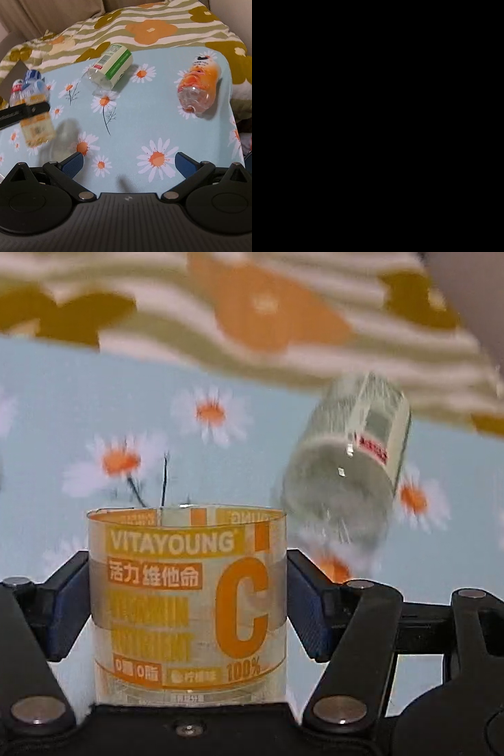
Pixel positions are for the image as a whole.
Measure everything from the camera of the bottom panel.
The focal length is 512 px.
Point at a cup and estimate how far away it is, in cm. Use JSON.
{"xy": [189, 595], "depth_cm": 11.7}
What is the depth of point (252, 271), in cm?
85.7
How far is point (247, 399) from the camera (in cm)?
34.4
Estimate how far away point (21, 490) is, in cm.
25.7
